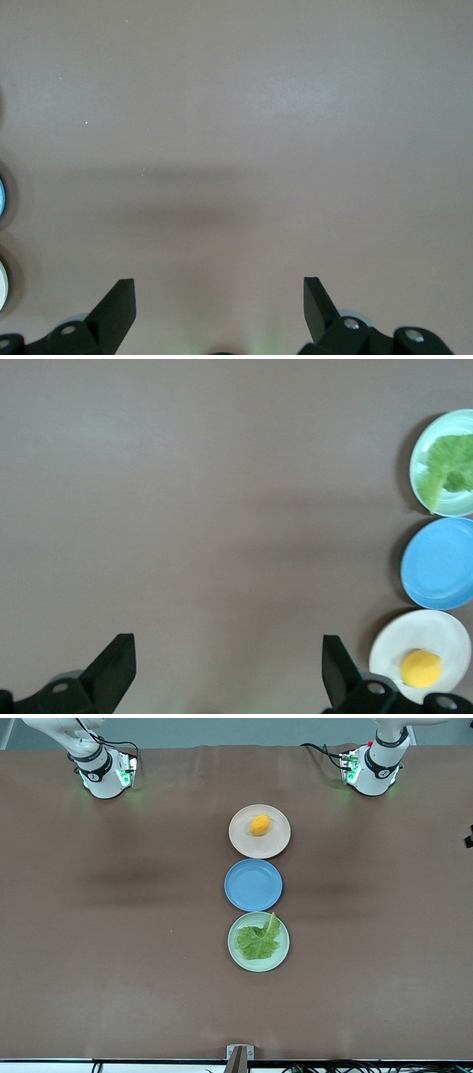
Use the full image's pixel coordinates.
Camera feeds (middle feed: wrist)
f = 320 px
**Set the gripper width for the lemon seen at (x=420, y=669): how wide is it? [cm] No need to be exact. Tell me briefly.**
I'd estimate 8 cm.

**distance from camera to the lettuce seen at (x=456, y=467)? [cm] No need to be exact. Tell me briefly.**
60 cm, roughly.

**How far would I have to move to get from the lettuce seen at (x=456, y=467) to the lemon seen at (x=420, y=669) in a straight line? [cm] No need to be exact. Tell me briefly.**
About 42 cm apart.

